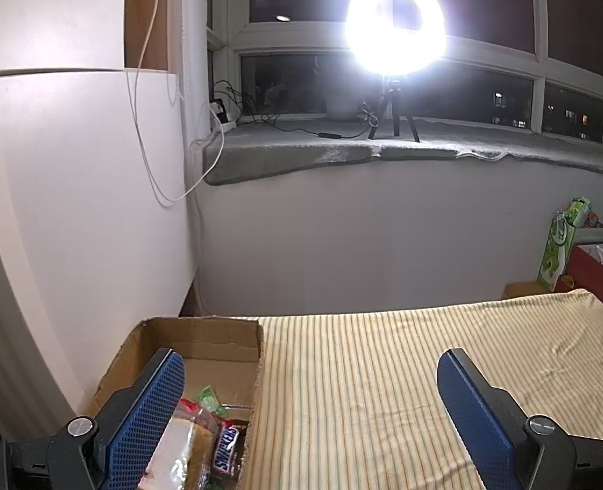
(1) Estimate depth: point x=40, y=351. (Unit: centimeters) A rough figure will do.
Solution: Somewhere near 27 cm.
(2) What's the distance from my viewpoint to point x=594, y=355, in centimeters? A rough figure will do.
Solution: It's roughly 39 cm from the lens.
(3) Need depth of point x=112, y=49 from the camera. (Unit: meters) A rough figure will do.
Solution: 0.43 m.
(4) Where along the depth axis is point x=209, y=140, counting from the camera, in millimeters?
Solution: Its depth is about 902 mm.
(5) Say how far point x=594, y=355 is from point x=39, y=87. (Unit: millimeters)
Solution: I get 806 mm.
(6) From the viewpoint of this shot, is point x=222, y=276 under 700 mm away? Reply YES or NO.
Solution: NO
